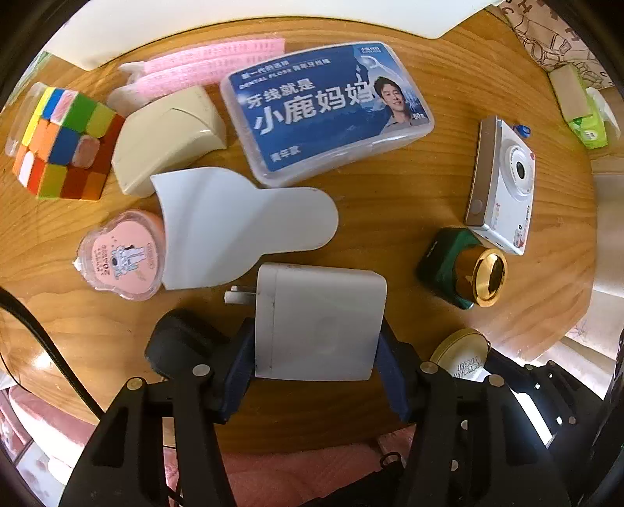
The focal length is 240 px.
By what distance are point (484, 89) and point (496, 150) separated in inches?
3.10

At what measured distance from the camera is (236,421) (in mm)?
150

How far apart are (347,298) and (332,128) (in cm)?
7.6

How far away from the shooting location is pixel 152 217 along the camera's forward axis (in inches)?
4.20

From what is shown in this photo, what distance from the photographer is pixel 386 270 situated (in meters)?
0.143

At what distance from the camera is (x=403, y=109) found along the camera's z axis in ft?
0.311

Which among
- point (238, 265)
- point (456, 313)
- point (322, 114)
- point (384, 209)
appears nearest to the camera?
point (322, 114)

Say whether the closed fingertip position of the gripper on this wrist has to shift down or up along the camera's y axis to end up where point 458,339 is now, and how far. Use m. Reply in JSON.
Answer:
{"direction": "down", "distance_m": 0.018}

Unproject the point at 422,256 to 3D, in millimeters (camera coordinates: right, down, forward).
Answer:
(72, -3, 145)

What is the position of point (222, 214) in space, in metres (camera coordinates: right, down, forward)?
(-0.042, -0.022, 0.105)

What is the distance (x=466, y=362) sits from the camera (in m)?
0.133

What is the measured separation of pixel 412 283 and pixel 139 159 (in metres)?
0.178

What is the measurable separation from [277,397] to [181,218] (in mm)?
133

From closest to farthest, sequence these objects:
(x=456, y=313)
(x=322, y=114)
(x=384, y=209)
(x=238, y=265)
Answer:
(x=322, y=114) → (x=238, y=265) → (x=384, y=209) → (x=456, y=313)

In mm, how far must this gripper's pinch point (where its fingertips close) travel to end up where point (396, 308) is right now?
58

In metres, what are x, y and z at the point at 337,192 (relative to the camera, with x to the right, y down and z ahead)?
(0.014, -0.039, 0.132)

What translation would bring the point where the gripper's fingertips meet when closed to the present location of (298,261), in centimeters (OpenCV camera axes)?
(-0.8, -3.5, 0.5)

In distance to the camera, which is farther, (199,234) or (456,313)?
(456,313)

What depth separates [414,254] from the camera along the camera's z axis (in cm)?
14.4

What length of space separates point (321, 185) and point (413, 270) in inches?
3.07

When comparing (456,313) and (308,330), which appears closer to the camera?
(308,330)

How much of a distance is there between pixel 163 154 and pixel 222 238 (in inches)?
2.15

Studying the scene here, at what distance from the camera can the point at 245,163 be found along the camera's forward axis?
4.83 inches

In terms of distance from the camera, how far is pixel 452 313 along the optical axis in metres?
0.156

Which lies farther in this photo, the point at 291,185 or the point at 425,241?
the point at 425,241

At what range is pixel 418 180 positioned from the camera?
0.446ft

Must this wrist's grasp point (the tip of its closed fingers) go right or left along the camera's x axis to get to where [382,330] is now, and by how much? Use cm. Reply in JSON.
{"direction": "right", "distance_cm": 3.2}
